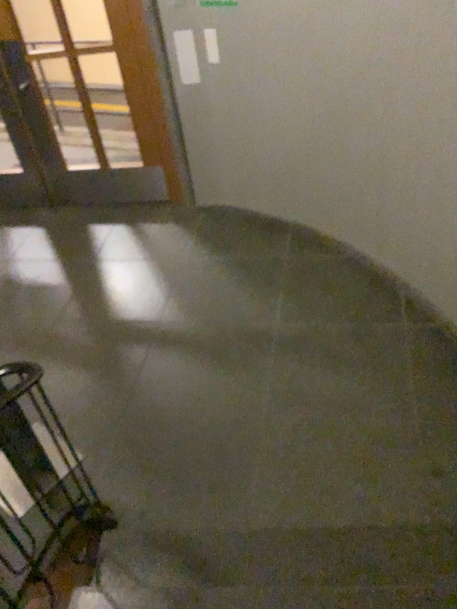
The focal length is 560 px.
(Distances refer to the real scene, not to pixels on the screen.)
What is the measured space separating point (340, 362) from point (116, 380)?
122cm

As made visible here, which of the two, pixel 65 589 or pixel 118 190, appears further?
pixel 118 190

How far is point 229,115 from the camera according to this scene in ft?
12.5

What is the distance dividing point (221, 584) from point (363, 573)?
0.49 meters

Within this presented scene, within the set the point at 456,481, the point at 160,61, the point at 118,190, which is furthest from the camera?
the point at 118,190

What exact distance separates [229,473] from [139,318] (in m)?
1.27

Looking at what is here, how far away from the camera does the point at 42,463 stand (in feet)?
7.68

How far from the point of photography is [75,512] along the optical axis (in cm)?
225

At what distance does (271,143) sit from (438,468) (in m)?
2.31

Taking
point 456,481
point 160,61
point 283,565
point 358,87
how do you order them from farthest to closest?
point 160,61, point 358,87, point 456,481, point 283,565

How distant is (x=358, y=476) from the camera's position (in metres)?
2.41

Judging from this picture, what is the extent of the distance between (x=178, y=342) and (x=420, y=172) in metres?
1.60

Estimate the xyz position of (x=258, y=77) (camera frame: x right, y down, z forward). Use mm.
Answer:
(186, -1425, 3478)

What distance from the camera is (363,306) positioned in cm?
327

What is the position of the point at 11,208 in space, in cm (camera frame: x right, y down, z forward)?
(-187, -83, 479)

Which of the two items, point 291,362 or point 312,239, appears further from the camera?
point 312,239

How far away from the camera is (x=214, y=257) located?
3.86m

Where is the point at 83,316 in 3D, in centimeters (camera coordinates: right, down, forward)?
(-93, 8, 355)

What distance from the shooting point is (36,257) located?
13.7ft

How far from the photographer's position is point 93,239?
4.27 m

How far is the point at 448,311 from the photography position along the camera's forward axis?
295 cm

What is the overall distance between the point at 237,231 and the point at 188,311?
0.91 meters

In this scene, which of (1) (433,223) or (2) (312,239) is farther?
(2) (312,239)
